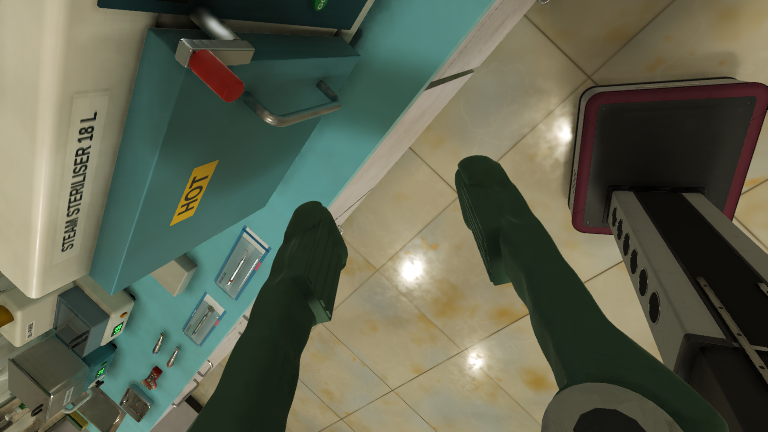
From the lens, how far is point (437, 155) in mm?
1431

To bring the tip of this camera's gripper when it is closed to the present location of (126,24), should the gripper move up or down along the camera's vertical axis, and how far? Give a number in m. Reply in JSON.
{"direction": "up", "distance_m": 0.114}

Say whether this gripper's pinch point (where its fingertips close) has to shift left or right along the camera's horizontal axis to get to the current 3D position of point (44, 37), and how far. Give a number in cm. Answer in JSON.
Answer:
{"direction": "left", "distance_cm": 18.6}

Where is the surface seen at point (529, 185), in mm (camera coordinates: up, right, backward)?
(116, 555, -1344)

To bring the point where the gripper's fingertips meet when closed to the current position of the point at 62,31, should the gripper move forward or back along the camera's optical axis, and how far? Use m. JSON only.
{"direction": "forward", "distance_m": 0.052}

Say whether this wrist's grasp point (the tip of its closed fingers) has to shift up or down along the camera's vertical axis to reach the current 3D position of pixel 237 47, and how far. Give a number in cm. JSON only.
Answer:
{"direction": "up", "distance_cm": 11.0}

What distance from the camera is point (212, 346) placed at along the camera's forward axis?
978mm

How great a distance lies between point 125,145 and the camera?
275 millimetres

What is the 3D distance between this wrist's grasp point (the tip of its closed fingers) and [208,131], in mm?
232

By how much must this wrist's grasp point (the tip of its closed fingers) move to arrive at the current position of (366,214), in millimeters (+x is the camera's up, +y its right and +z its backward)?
(7, -89, -1543)

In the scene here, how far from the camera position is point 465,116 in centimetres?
132.9

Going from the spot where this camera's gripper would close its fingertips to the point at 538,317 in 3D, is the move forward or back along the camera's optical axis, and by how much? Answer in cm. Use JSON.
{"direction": "back", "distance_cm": 6.2}

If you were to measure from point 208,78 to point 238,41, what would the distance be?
50 millimetres

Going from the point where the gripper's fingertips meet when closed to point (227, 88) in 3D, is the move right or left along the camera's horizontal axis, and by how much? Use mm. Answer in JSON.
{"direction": "left", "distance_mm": 95}

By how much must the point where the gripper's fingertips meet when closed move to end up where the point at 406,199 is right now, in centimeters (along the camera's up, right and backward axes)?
(7.3, 9.5, -143.0)

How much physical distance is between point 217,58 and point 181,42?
0.063 feet

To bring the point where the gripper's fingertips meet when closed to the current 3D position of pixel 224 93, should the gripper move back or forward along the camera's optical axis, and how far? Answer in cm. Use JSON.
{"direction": "forward", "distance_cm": 6.8}

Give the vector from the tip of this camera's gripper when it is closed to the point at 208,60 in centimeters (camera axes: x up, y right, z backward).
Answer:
(8.9, -10.6, -6.7)

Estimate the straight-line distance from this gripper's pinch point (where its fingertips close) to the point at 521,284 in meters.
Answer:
0.059

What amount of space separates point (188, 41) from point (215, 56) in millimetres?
15
